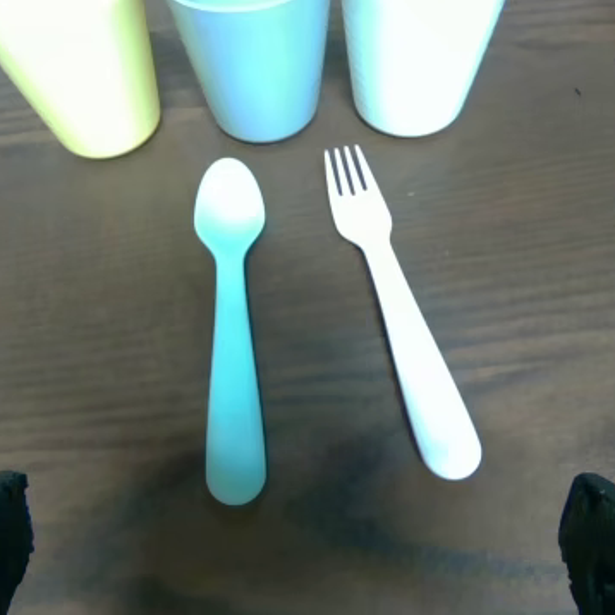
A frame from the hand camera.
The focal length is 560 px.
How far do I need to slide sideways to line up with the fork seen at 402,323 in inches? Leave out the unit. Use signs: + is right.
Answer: +1.9
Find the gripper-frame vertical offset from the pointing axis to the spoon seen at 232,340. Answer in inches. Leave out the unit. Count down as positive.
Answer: +1.7
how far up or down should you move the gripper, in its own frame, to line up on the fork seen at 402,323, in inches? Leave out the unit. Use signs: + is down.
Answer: +1.4
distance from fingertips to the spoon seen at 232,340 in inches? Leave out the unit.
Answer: 5.5
